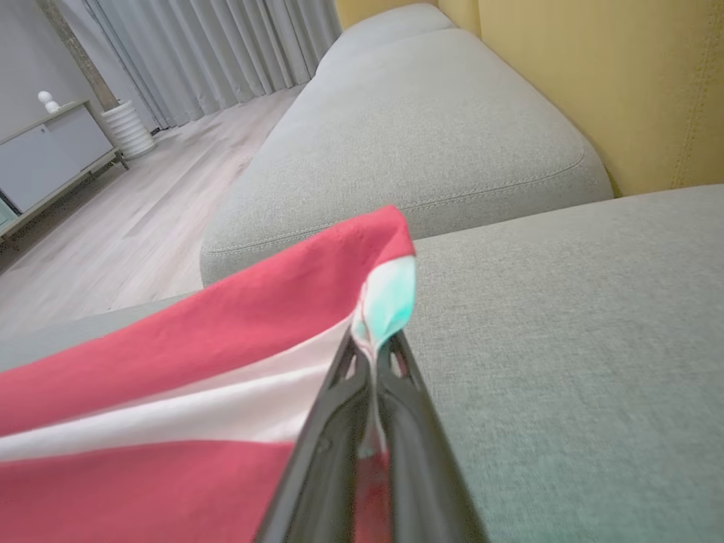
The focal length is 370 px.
Query: Ranking the point at (602, 349) and the point at (18, 265) by distance from the camera, which comes out farther? Reply in plain English.
Result: The point at (18, 265), by depth.
Query: Depth to the point at (612, 36), please. Round it. Reply in plain English.
Result: Looks like 41 centimetres.
Query: How far from the camera would you say the point at (334, 85) is? Round it. Reply in plain English.
Result: Its depth is about 94 centimetres.
Query: Camera-to-point at (105, 114) range? Round it. Reply in plain English.
Result: 276 centimetres.
Query: The point at (105, 114) is how far from the point at (602, 349)? Round it. Reply in plain English.
Result: Best guess: 345 centimetres.
Query: please estimate depth for the point at (664, 326)
Round it. Reply in plain English.
Result: Looks like 18 centimetres.
Query: Say how far the point at (664, 326) is from the point at (18, 265). Round it. Reply in plain English.
Result: I'd say 253 centimetres.
Query: Guess how far the point at (514, 24) is from the lens. Round it. Reply in plain English.
Result: The camera is 80 centimetres from the point at (514, 24).
